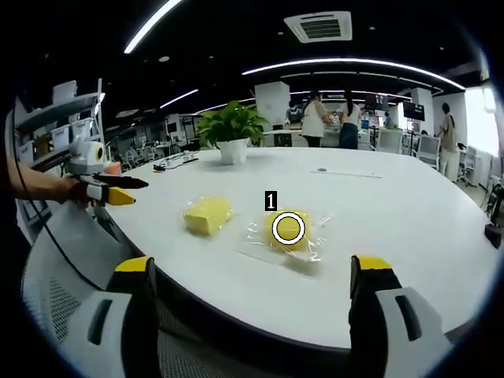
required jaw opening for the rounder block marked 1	7.4 centimeters.
